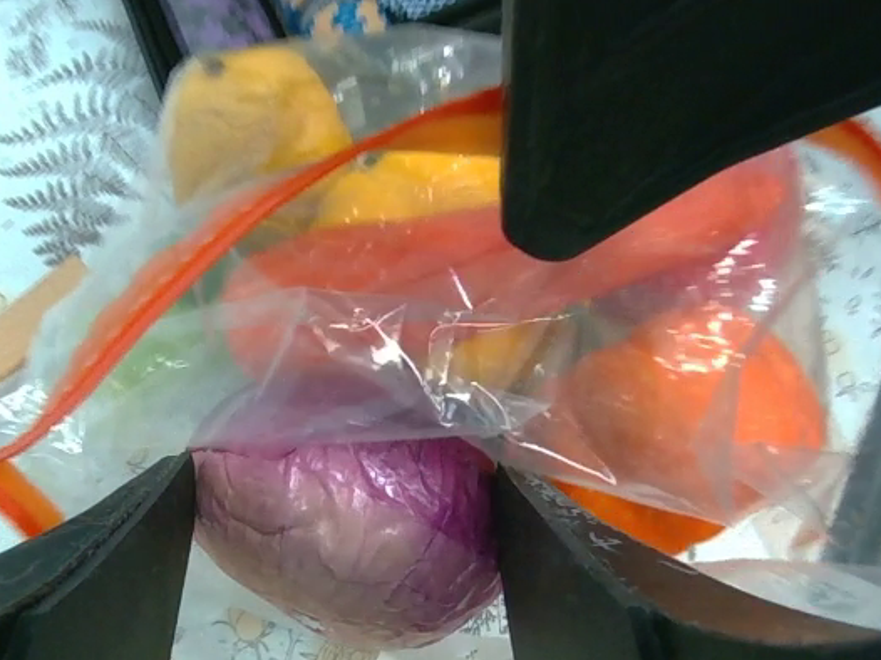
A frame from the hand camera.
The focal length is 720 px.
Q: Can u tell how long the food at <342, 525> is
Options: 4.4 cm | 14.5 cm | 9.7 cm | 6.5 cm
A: 6.5 cm
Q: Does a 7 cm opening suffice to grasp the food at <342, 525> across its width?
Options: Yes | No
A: Yes
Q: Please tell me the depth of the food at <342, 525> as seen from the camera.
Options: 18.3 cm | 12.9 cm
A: 12.9 cm
